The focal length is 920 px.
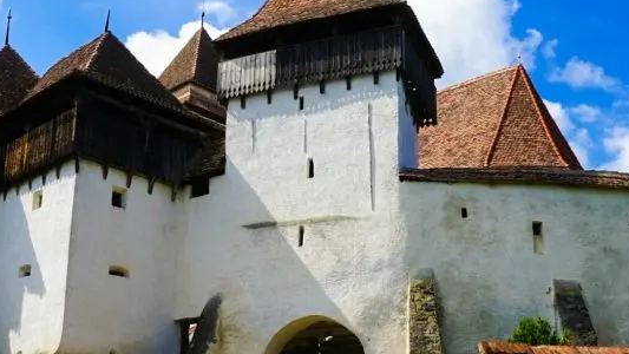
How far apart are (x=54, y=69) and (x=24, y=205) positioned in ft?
13.6

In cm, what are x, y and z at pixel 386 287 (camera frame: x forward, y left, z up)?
(2018, -156, -240)

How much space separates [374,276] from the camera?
20.3m

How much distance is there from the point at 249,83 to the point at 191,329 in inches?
248

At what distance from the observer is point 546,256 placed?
20290 millimetres

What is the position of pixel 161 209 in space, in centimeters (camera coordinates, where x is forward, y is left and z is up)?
(2297, 387, -82)

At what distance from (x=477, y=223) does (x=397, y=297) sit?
246 cm

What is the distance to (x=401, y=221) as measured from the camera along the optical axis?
67.7ft

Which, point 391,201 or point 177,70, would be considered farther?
point 177,70

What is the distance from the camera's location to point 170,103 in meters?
23.5

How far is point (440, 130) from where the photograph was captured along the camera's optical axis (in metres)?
27.2

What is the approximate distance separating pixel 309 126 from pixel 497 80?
7658 mm

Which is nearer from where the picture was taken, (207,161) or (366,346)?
(366,346)

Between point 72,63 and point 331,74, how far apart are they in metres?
6.90

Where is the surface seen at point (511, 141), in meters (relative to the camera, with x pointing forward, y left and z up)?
(24.46, -5.15, 0.95)

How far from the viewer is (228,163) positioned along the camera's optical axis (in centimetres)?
2289

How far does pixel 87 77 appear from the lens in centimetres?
2139

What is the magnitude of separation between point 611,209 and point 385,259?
513 cm

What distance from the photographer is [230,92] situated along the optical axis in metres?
23.3

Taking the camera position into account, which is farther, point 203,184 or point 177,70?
point 177,70

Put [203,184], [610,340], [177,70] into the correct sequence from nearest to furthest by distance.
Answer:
[610,340]
[203,184]
[177,70]

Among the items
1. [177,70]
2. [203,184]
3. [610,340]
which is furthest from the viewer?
[177,70]

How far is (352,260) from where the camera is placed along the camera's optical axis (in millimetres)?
20661
